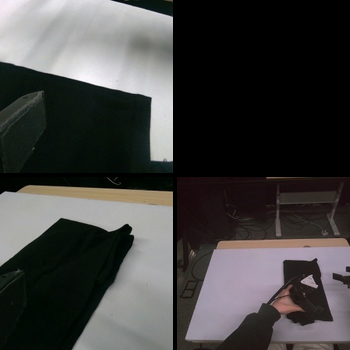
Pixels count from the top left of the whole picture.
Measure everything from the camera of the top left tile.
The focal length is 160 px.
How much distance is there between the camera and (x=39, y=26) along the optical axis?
0.879 ft

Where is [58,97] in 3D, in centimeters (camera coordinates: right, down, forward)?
(-3.2, 1.3, 19.3)

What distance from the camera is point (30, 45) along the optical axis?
0.244m

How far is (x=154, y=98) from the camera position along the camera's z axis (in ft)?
0.664

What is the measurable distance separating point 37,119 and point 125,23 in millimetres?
272

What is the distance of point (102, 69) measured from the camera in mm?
225

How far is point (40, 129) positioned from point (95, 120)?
104mm

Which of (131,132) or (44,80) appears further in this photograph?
(44,80)

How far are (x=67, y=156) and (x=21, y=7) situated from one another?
0.869 ft

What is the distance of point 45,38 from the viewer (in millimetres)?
253

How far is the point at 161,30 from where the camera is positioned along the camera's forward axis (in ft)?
0.945

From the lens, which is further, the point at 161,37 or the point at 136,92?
the point at 161,37

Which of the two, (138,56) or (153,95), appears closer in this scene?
(153,95)

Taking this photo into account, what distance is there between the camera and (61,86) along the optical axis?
0.203 meters

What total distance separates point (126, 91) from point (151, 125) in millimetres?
55

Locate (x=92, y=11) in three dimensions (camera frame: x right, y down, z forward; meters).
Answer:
(0.013, -0.146, 0.304)

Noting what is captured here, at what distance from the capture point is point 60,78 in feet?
0.688
